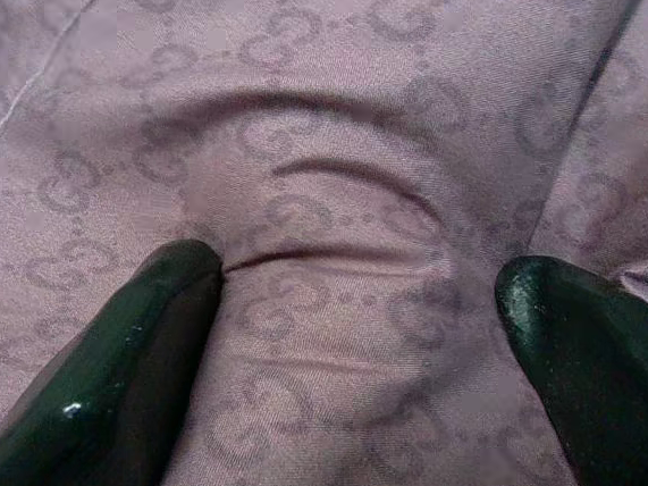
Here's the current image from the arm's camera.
Which object, point (x=75, y=99) or point (x=409, y=447), has more distance to the camera?
Answer: point (x=75, y=99)
Report the depth value at point (x=200, y=169).
Answer: 9.4 centimeters
Need depth of point (x=476, y=275) from the camera.
Answer: 9.1 centimeters
Report the depth value at point (x=370, y=248).
Answer: 8.2 centimeters
What distance separates point (x=478, y=41) from the camera?
Answer: 8.1 centimeters
Tell me if point (x=282, y=91) is beyond 20 centimeters from the camera. Yes or no?
Answer: no
